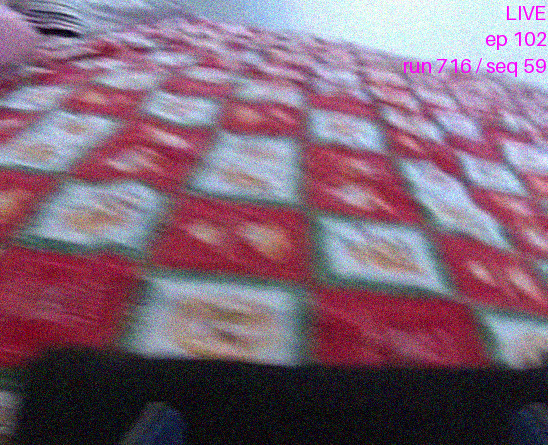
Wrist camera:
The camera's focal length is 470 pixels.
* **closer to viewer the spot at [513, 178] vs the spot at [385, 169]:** The spot at [385, 169].
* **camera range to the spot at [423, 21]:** 215.9 cm.
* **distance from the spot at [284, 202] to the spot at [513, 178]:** 35.0 cm.
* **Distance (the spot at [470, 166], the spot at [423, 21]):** 195.0 cm.
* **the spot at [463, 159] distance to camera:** 55.8 cm.
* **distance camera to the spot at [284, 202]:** 36.2 cm.
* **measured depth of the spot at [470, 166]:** 54.1 cm.
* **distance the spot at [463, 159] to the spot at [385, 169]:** 16.0 cm.
